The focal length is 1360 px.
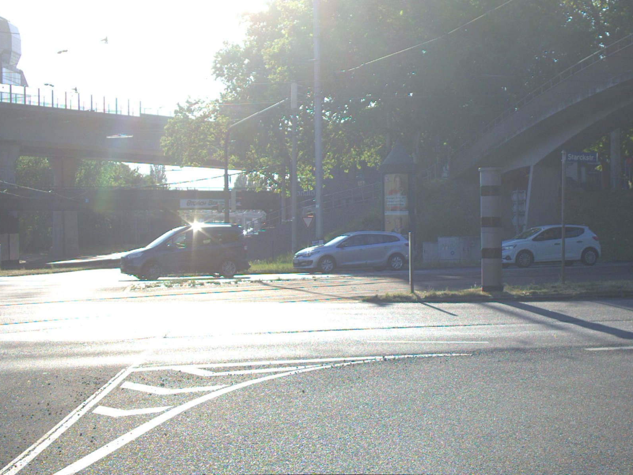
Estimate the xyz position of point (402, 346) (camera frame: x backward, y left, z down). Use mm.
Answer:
(-16949, -1071, 1353)

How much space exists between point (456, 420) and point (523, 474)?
231 centimetres

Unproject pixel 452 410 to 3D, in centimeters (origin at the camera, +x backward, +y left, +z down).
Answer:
(-1122, -112, 143)

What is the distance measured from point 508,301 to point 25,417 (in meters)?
15.6

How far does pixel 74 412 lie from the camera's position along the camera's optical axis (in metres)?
11.2

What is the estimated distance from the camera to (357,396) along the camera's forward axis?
12.1m

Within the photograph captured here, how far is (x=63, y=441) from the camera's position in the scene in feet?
32.0

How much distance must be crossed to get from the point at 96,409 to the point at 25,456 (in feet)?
7.53

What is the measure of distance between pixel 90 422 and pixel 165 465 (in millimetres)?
2017

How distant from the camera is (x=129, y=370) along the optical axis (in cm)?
1436

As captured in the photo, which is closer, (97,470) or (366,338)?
(97,470)

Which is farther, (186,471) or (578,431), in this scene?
(578,431)

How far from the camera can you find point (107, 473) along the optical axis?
8.44 m

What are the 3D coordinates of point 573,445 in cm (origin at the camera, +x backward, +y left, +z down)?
(-949, -180, 145)

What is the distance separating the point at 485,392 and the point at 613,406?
52.4 inches

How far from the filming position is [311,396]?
39.9 feet

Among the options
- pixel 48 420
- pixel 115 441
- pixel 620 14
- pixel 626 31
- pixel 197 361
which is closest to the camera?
pixel 115 441

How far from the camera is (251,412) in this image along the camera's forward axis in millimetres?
11153

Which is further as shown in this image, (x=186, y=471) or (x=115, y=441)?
(x=115, y=441)

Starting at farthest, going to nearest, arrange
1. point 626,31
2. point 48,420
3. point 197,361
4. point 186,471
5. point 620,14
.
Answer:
point 626,31, point 620,14, point 197,361, point 48,420, point 186,471

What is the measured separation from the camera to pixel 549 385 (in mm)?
12923

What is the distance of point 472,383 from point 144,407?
3422mm

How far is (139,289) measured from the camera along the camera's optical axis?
30831mm
